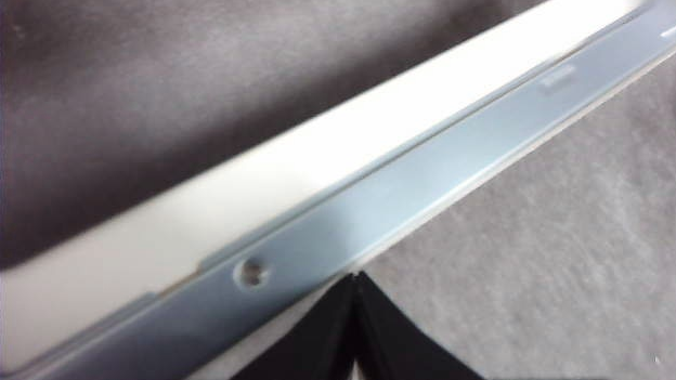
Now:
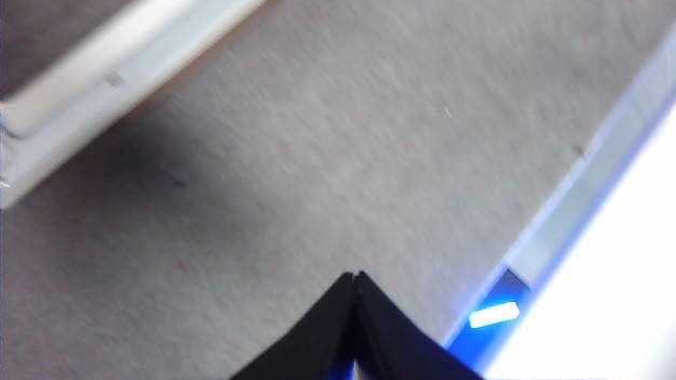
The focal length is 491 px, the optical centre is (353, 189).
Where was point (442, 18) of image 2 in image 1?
[668, 215]
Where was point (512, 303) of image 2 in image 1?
out of view
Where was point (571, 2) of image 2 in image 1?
out of view
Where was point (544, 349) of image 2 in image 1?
out of view
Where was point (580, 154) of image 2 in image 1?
out of view
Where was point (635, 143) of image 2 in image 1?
out of view
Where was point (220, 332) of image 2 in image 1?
out of view
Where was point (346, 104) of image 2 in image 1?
[538, 319]
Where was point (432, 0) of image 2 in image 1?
[661, 184]
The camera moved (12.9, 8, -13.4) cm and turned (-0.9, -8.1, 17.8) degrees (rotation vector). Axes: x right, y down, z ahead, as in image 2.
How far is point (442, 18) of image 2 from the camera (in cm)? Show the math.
In image 1: (668, 215)
Lens distortion: small
Corrected for the turn = (668, 215) rotated by (0.9, 8.1, -17.8) degrees = (766, 90)
Shift in x = 766 - 442 = 324 px
Pixels from centre = 766 - 353 = 413 px
Depth = (focal length × move right - pixels from centre × move ahead) / shift = (491 × 12.9 - 413 × (-13.4)) / 324 = (6333.9 - (-5534.2)) / 324 = 11868.1 / 324 = 36.6 cm
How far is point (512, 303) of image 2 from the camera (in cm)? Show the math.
In image 1: out of view, so can't triangulate
Estimated depth ≈ 32.6 cm
